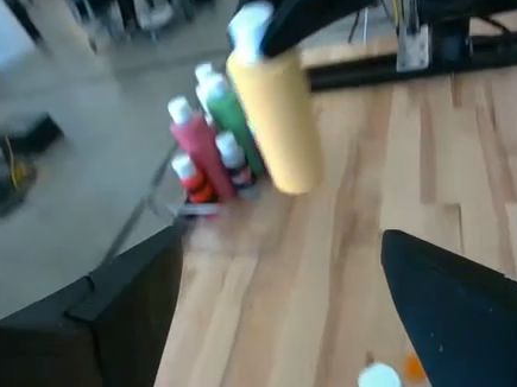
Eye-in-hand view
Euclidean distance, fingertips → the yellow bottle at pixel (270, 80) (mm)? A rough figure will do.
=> 163 millimeters
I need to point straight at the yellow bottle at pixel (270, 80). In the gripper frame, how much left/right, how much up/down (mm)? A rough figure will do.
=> 4 millimeters to the right, then 29 millimeters up
